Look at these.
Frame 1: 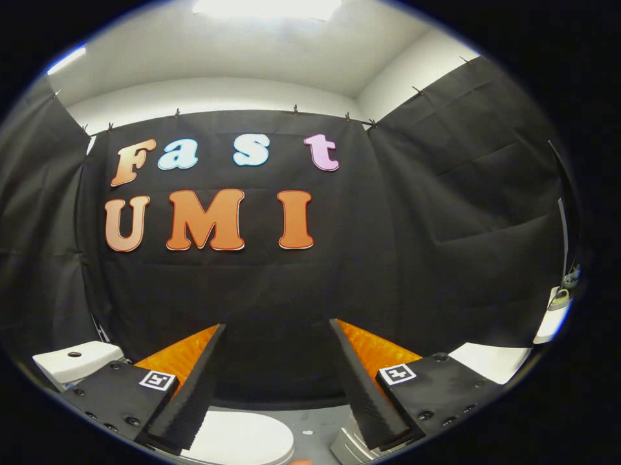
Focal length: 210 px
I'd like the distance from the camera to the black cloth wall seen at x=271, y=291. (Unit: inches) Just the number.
38.2
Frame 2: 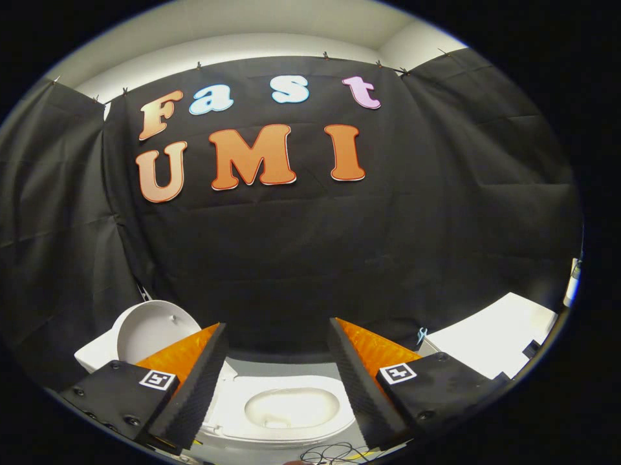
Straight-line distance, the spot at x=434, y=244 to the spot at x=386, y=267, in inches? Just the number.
13.1
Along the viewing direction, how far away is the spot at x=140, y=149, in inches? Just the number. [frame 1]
37.6
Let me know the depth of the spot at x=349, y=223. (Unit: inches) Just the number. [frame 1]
46.1
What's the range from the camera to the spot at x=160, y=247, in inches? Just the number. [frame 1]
34.2
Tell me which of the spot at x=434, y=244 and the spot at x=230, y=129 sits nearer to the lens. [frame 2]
spot at x=230, y=129
